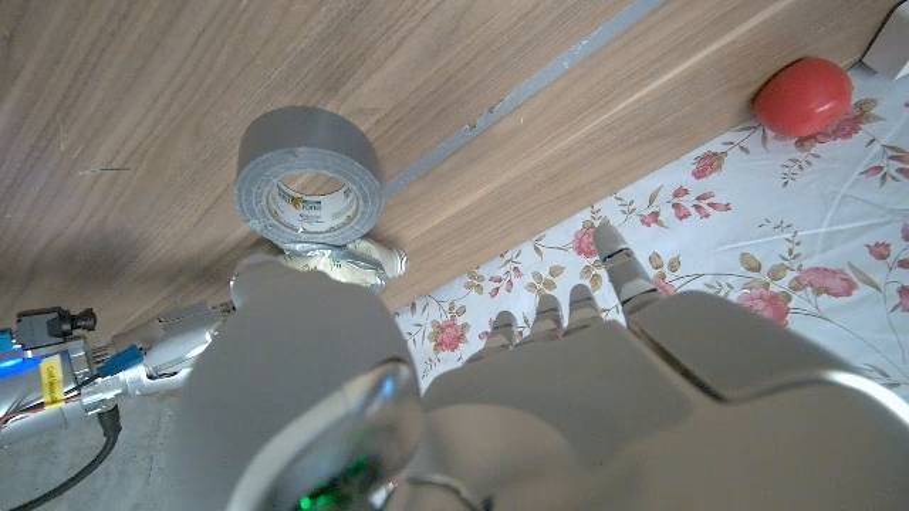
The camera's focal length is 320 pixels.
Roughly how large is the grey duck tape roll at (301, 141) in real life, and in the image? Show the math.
Physical span ≈ 12.4 cm
Opposite edges: (306, 106), (309, 241)
Span in pixels = sqrt((309 - 306)^2 + (241 - 106)^2) = 135 px
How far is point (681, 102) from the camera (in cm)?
38.6
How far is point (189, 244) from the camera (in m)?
0.368
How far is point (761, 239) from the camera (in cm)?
39.8
